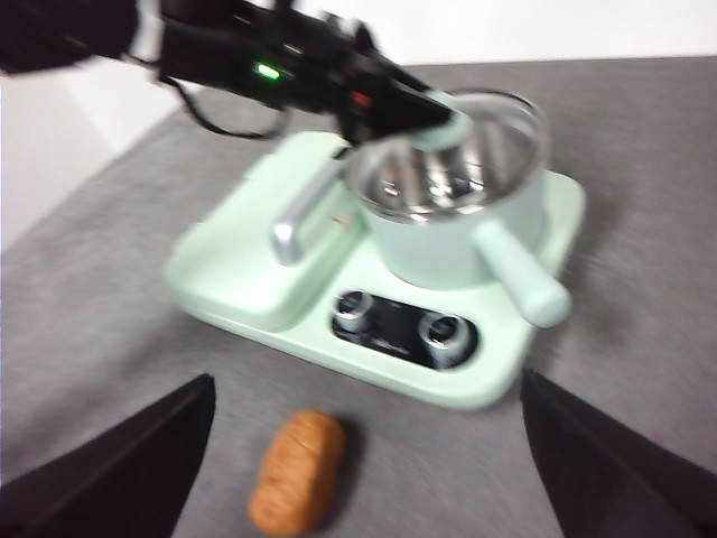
After mirroring the image left-to-right, on which side of the gripper, left or right, would the steamer sit?
Answer:
Left.
Taking the top-left corner as the origin, which would have the minimum y pixel coordinate, the steamer or the potato?
Answer:
The steamer.
If a robot mixed up left and right and fetched what it thought was the right one of the steamer and the potato in this image, which would it bring, the potato or the steamer?
Answer:
The potato.
